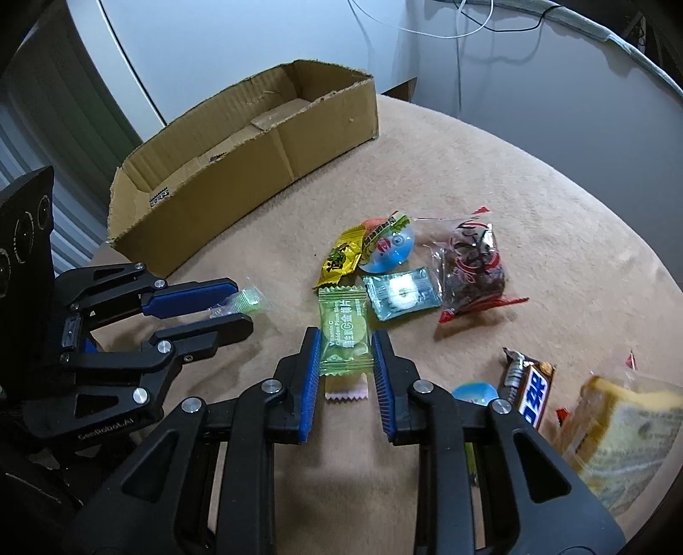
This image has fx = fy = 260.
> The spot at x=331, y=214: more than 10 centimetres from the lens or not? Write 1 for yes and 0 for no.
1
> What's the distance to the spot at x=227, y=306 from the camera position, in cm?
13.9 centimetres
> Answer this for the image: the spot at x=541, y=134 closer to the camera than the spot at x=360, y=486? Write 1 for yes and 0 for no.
0
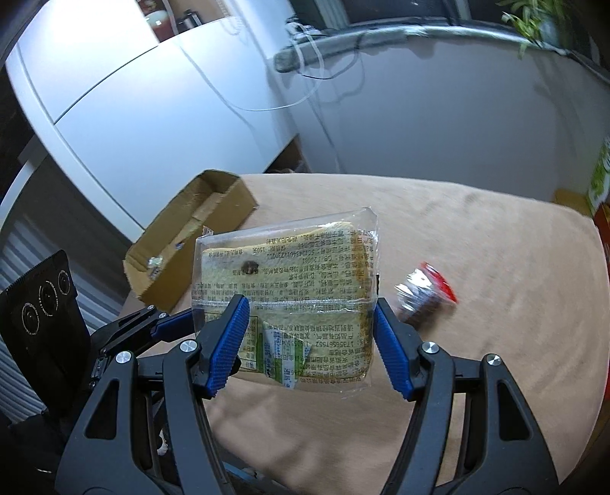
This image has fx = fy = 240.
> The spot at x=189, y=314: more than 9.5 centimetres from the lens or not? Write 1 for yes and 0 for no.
1
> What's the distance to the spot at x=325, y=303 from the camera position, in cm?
10.7 centimetres
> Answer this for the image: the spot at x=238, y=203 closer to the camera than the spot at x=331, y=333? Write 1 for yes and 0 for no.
0
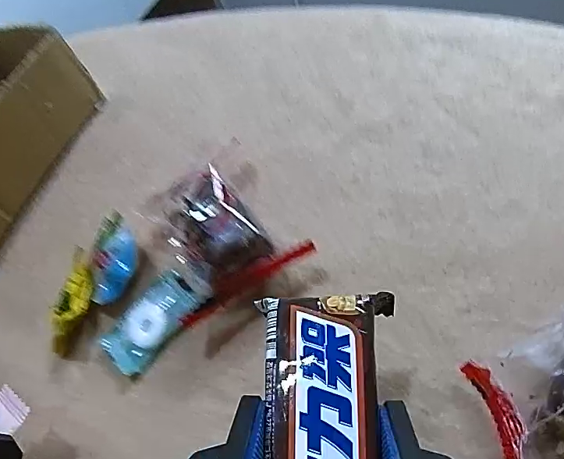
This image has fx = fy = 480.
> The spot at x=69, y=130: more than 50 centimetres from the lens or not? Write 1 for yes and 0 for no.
0
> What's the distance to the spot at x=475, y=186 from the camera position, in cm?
18.4 centimetres
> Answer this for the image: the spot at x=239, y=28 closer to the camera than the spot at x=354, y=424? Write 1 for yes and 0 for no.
0
